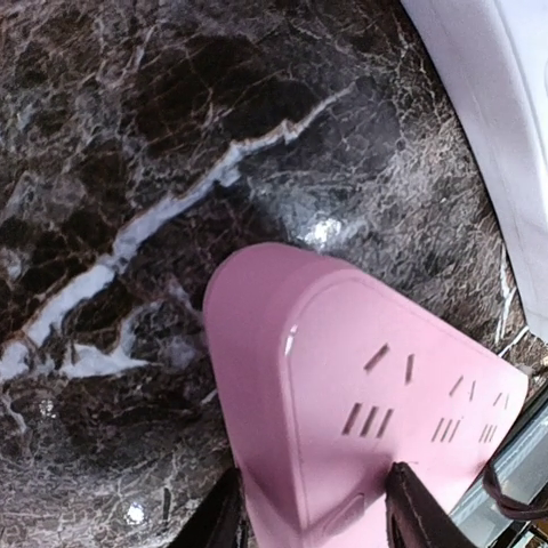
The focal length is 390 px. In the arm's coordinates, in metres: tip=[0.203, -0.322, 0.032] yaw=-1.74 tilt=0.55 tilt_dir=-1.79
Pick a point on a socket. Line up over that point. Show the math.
Socket: pixel (344, 383)
Going straight down, the gripper lands at: (317, 482)
Gap right in the image: about 0.002 m
Gap up in the image: about 0.039 m
Image right, in the arm's axes = (cos(yaw), sin(yaw)) = (cos(-1.74), sin(-1.74)) = (-0.168, -0.986)
Image up, in the arm's axes = (-sin(yaw), cos(yaw)) = (0.986, -0.168)
Move = gap right * image right + gap up * image up = 0.002 * (-0.168, -0.986) + 0.039 * (0.986, -0.168) = (0.038, -0.009) m
Goal = tip + move = (0.203, -0.322) + (0.038, -0.009) = (0.241, -0.331) m
Distance to move = sqrt(0.038^2 + (-0.009)^2) = 0.039 m
Lined up to begin with (within 0.02 m)? 0.039 >= 0.02, so no
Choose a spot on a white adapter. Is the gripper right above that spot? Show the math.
White adapter: pixel (524, 65)
Going straight down, the gripper lands at: (317, 482)
Gap right in the image: about 0.061 m
Gap up in the image: about 0.100 m
Image right, in the arm's axes = (cos(yaw), sin(yaw)) = (cos(-1.74), sin(-1.74)) = (-0.168, -0.986)
Image up, in the arm's axes = (-sin(yaw), cos(yaw)) = (0.986, -0.168)
Move = gap right * image right + gap up * image up = 0.061 * (-0.168, -0.986) + 0.100 * (0.986, -0.168) = (0.088, -0.077) m
Goal = tip + move = (0.203, -0.322) + (0.088, -0.077) = (0.291, -0.399) m
Distance to move = sqrt(0.088^2 + (-0.077)^2) = 0.117 m
Lined up (within 0.02 m)? 0.117 >= 0.02, so no
